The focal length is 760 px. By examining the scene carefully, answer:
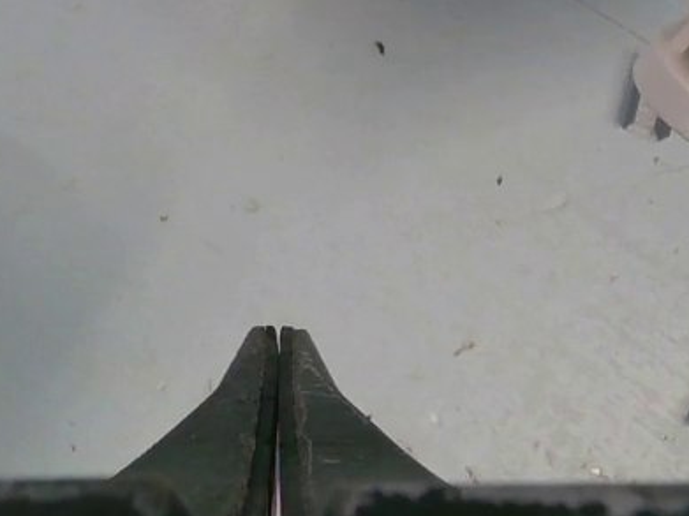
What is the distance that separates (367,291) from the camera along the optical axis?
0.749 feet

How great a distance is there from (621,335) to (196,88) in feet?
0.495

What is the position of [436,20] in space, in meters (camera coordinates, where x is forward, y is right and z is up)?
(0.243, 0.029, 0.076)

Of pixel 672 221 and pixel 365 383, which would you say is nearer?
pixel 365 383

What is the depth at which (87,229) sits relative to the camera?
216mm

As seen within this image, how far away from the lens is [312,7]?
0.775ft

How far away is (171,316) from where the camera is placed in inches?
8.56

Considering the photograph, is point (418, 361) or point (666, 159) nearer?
point (418, 361)

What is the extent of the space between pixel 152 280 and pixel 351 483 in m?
0.154

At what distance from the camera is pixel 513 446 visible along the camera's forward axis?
23.0cm

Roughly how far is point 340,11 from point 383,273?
84 millimetres

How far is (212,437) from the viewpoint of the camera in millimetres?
89

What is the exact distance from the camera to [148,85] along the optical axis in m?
0.224

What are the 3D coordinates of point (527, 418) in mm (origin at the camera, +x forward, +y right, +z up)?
(232, 54, -48)

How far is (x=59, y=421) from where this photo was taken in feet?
0.684

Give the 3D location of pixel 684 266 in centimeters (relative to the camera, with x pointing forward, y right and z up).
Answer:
(24.7, 10.7, -0.3)

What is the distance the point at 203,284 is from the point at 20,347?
0.055 m

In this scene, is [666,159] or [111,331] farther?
[666,159]

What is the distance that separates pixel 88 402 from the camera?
211mm

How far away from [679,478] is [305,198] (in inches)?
5.69
